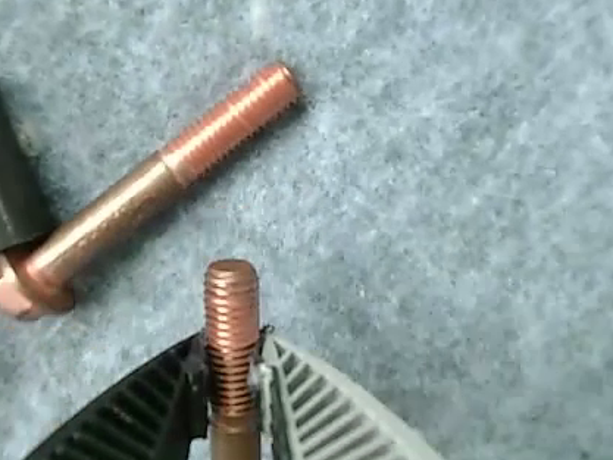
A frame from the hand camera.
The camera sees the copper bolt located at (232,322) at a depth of 0.111m.
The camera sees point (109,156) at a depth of 0.136m.
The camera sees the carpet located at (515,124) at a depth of 0.137m.
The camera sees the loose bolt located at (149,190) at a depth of 0.128m.
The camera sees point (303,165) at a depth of 0.138m.
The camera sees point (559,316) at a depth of 0.149m.
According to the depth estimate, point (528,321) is 0.149m from the camera.
